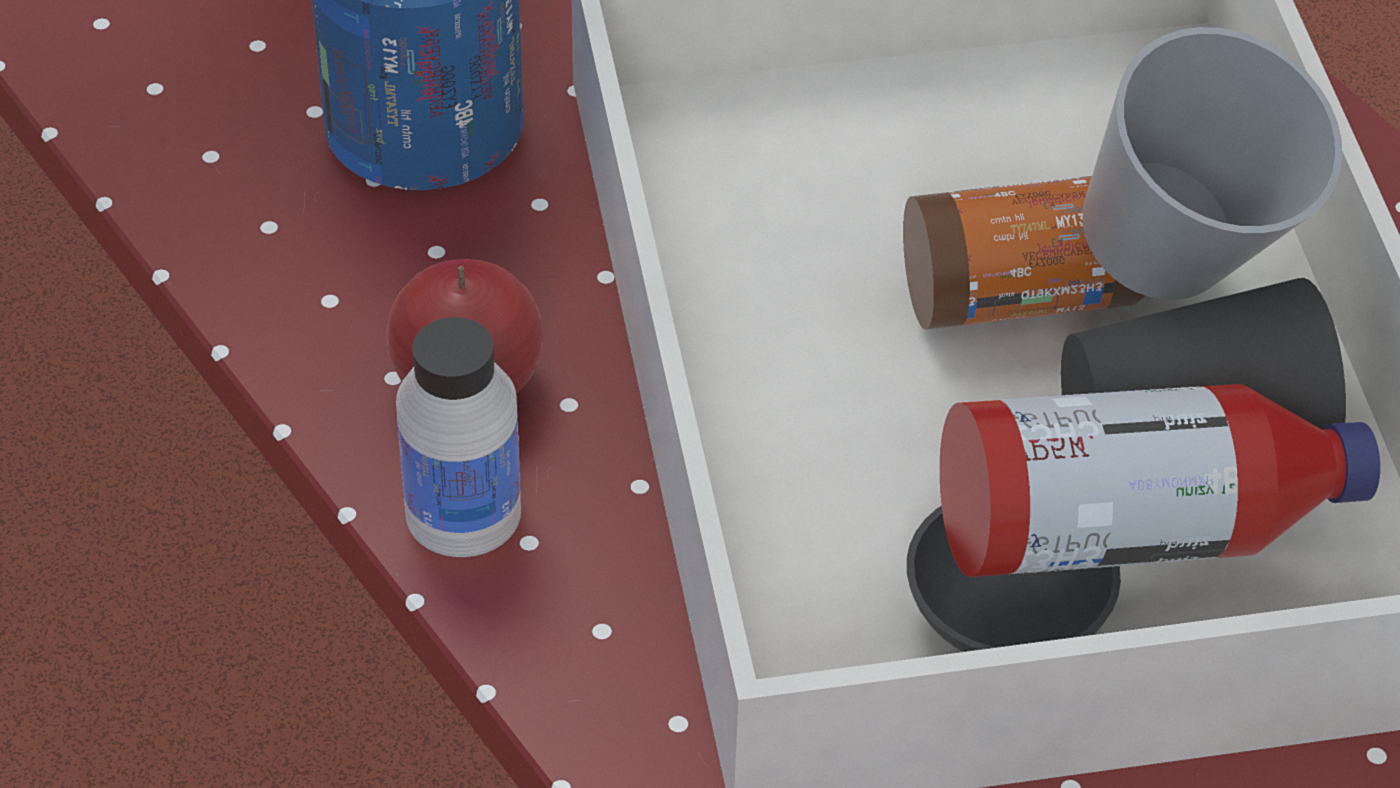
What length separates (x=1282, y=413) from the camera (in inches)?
45.08

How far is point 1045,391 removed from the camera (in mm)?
1263

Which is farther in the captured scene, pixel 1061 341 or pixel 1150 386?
pixel 1061 341

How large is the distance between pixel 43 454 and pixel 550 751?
1049 millimetres

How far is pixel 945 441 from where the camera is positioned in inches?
45.55

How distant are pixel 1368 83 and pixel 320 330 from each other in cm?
130.9

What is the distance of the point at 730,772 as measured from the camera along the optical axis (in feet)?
3.658

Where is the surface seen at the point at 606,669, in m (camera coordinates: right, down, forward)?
(-0.035, 0.104, 1.169)

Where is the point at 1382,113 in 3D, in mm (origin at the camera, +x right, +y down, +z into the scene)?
(522, -215, 2362)

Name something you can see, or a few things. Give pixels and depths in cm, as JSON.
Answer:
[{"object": "bottle", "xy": [1004, 255], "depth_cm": 124.9}]

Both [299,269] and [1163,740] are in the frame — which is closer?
[1163,740]

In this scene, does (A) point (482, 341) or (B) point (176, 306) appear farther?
(B) point (176, 306)

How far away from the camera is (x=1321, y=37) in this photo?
7.936 ft

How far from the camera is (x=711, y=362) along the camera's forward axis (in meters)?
1.271

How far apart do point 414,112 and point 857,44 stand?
0.215 meters

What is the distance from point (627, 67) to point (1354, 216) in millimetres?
330

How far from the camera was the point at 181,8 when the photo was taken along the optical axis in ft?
4.642

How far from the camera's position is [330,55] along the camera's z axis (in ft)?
4.250
